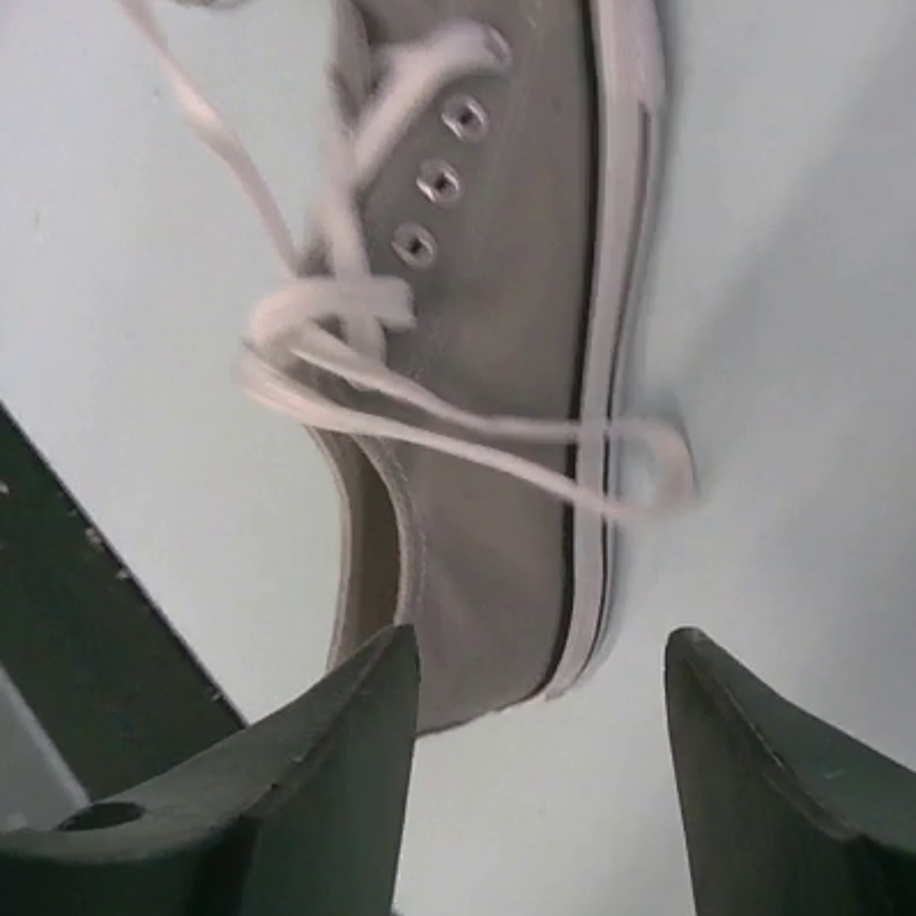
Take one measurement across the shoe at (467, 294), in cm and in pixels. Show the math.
Physical size ≈ 10.8 cm
Edges: (243, 369), (643, 236)
Apparent size = √((643 − 243)² + (369 − 236)²) = 422 px
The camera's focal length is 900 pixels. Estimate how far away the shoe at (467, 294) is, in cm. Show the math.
Distance from the camera = focal length × physical size ÷ apparent size = 900 × 10.8 ÷ 422 = 23.0 cm
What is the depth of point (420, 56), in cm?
21.6
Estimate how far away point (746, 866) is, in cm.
9.2
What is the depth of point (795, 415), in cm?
23.3
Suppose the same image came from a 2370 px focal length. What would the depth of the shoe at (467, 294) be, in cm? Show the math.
Distance from the camera = focal length × physical size ÷ apparent size = 2370 × 10.8 ÷ 422 = 60.7 cm
